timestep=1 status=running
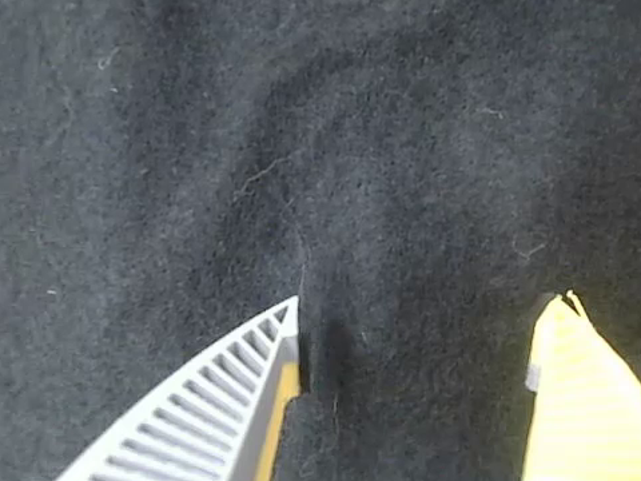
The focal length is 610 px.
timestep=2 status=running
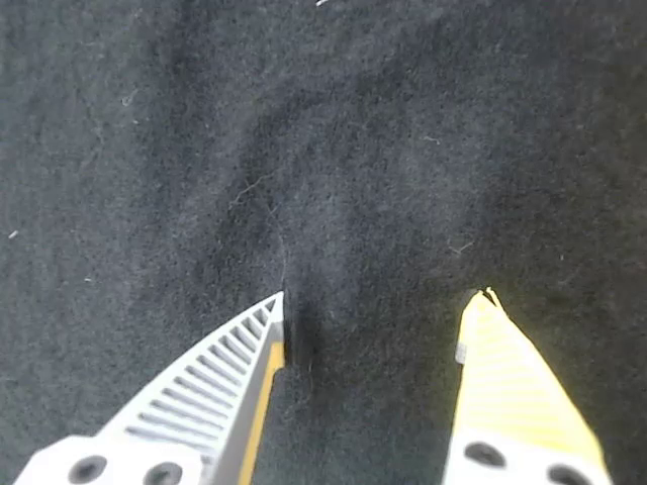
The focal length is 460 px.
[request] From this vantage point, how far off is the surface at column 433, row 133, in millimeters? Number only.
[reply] 129
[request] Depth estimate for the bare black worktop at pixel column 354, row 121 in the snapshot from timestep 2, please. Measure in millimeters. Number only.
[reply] 130
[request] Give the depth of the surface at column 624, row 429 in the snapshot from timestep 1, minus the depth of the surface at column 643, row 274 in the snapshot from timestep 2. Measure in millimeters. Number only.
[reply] -31
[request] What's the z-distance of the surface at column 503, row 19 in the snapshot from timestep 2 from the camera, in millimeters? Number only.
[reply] 126
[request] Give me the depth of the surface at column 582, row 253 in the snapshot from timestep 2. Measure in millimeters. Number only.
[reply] 127
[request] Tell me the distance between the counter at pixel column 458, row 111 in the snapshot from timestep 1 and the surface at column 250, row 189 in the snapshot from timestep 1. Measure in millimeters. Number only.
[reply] 50
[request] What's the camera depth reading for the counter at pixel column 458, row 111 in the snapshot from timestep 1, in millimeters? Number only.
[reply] 132
